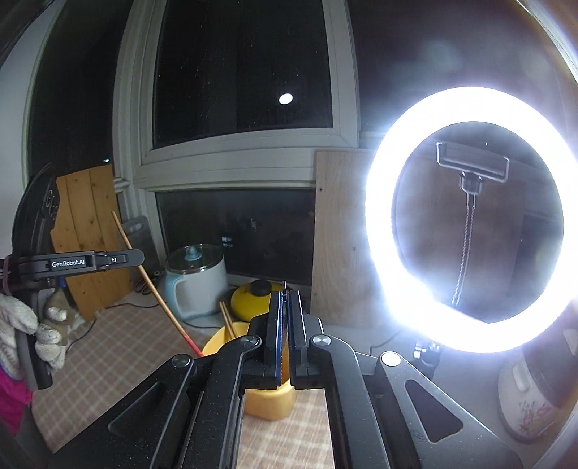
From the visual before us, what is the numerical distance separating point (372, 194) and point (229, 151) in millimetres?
407

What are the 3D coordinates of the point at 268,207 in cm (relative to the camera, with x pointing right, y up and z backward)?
(-4.5, 8.8, -60.2)

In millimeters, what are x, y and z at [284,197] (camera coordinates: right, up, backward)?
(-2, 111, -577)

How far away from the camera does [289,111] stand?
46.3 centimetres

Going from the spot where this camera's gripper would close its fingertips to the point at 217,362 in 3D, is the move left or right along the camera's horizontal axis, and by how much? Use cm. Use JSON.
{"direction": "left", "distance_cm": 2.4}

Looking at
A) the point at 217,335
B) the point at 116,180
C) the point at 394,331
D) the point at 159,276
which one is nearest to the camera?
the point at 217,335

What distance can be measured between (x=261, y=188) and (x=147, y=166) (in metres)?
0.407

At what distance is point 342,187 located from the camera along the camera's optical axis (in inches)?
17.30

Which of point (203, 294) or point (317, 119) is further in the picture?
point (203, 294)

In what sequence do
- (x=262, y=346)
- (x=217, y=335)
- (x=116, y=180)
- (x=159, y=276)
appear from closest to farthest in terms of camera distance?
1. (x=262, y=346)
2. (x=217, y=335)
3. (x=116, y=180)
4. (x=159, y=276)

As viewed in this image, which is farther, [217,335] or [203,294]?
[203,294]

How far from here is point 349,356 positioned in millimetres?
66

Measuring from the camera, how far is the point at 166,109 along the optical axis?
0.550m

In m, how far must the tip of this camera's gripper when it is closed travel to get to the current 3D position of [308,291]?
0.528

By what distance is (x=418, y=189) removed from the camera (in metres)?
0.390

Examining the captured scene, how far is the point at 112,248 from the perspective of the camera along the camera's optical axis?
1.871 feet

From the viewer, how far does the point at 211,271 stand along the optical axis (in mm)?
530

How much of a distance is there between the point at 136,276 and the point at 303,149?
70.1cm

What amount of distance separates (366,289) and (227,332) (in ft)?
1.032

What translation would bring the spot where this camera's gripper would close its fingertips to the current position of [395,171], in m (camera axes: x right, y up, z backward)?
(0.110, 0.106, -0.068)

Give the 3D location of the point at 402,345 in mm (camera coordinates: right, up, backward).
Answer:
(277, -249, -431)

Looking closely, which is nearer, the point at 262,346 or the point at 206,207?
the point at 262,346

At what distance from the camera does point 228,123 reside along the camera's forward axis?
514mm

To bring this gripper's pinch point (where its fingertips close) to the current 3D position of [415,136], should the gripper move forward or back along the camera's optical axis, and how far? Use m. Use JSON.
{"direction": "forward", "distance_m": 0.037}

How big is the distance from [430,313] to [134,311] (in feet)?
2.381

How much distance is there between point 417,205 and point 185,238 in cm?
72.4

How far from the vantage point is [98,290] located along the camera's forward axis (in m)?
0.508
